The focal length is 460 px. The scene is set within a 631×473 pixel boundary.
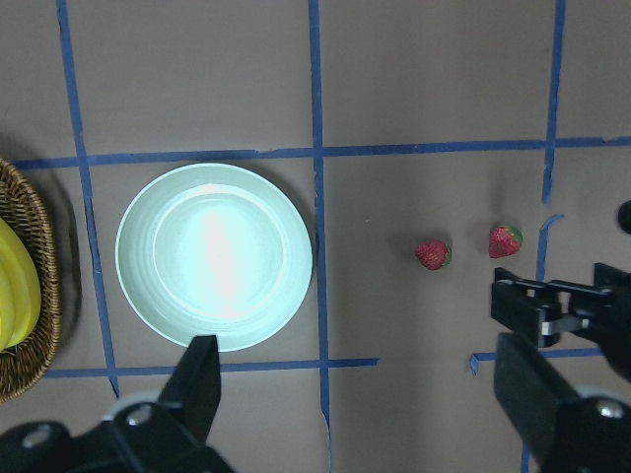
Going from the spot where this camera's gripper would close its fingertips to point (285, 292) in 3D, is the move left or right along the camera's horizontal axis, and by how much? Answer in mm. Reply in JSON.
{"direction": "left", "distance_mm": 52}

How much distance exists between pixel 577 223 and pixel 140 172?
1.510 feet

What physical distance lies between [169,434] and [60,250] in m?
0.462

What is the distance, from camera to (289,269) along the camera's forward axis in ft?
1.585

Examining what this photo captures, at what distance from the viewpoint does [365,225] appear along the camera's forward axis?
485 mm

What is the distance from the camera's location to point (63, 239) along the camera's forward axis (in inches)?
18.96

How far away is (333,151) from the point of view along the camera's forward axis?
0.469 meters

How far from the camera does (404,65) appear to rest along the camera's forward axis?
1.487 ft

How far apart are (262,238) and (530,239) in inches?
11.24

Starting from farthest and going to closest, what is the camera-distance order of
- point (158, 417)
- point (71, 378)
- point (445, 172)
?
1. point (71, 378)
2. point (445, 172)
3. point (158, 417)

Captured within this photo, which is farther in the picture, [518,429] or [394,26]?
[394,26]

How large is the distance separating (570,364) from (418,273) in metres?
0.210

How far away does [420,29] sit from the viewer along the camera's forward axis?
1.465ft

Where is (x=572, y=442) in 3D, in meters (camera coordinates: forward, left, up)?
(0.089, -0.048, -0.040)

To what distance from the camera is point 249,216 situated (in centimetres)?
47.4

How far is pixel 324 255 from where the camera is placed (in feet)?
1.610

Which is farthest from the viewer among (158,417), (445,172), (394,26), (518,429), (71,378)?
(71,378)

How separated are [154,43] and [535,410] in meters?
0.454

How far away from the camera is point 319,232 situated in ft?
1.593

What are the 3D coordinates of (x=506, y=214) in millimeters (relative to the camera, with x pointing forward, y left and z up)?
(487, -193, 22)

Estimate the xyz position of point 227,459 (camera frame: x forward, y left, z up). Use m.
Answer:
(0.541, 0.113, -0.264)

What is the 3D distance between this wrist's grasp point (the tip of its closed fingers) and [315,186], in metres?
0.329

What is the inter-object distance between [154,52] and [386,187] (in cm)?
26.4

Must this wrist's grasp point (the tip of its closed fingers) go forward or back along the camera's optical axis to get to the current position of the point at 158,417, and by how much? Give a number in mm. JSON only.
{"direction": "back", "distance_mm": 59}

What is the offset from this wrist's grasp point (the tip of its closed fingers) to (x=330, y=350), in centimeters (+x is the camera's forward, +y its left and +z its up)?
(35.5, 0.3, -9.0)

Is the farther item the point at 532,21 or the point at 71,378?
the point at 71,378

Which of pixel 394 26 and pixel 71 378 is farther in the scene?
pixel 71 378
